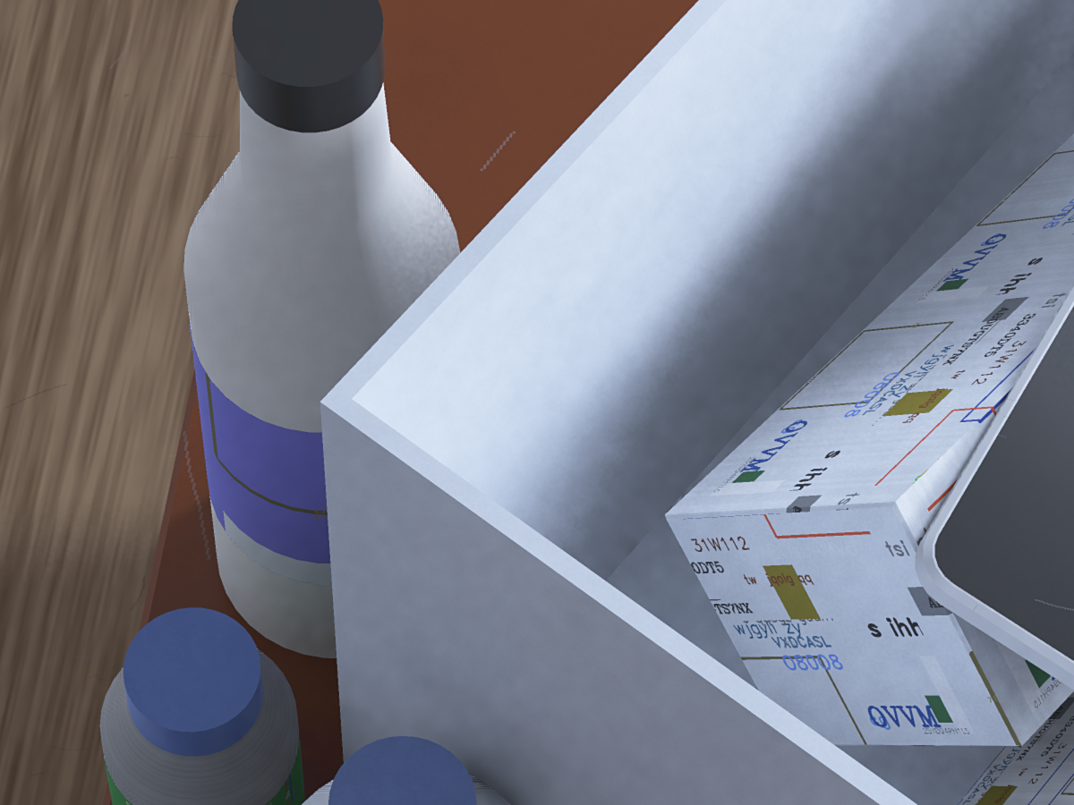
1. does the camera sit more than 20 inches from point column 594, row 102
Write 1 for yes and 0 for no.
1
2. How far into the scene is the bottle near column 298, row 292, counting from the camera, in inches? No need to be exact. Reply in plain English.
I'd estimate 36 inches.
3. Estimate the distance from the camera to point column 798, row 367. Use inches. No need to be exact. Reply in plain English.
43 inches from the camera.
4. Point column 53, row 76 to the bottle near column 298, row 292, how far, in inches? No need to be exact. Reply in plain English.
That's roughly 47 inches.
